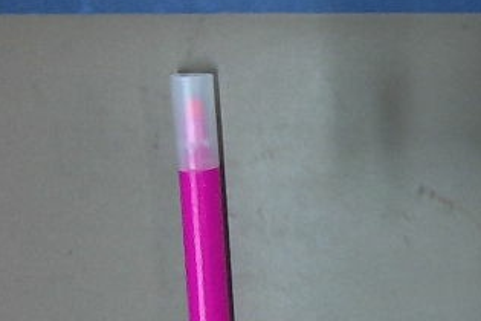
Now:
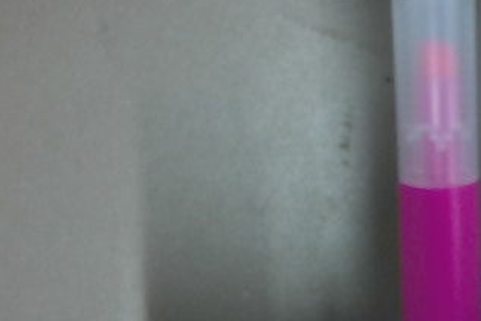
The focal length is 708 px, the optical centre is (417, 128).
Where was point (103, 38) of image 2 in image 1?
[33, 90]
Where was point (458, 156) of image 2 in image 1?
[205, 154]
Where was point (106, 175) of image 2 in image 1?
[37, 158]
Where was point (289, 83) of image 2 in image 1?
[126, 114]
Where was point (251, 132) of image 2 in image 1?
[108, 138]
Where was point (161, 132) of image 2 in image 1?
[64, 137]
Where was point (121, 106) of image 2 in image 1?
[43, 124]
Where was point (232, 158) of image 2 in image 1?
[100, 151]
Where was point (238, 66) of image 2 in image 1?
[101, 105]
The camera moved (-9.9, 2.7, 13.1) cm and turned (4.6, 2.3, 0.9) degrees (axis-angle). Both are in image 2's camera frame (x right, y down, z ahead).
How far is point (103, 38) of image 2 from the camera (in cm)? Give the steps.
In image 1: (33, 90)
Lens distortion: small
Corrected for the turn = (33, 90) rotated by (-4.6, -2.3, -0.9) degrees = (-4, 153)
Parallax in y = 153 - 38 = 115 px
Pixels from centre = 153 - 128 = 25 px
Depth = (focal length * move down - pixels from centre * move ahead) / parallax = (708 * 2.7 - 25 * 13.1) / 115 = (1911.6 - 327.5) / 115 = 1584.1 / 115 = 13.8 cm
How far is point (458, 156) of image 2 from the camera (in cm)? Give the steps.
In image 1: (205, 154)
Lens distortion: small
Corrected for the turn = (205, 154) rotated by (-4.6, -2.3, -0.9) degrees = (173, 216)
Parallax in x = 173 - 458 = -285 px
Pixels from centre = 173 - 417 = -244 px
Depth = (focal length * move right - pixels from centre * move ahead) / parallax = (708 * (-9.9) - (-244) * 13.1) / (-285) = (-7009.2 - (-3196.4)) / (-285) = -3812.8 / (-285) = 13.4 cm
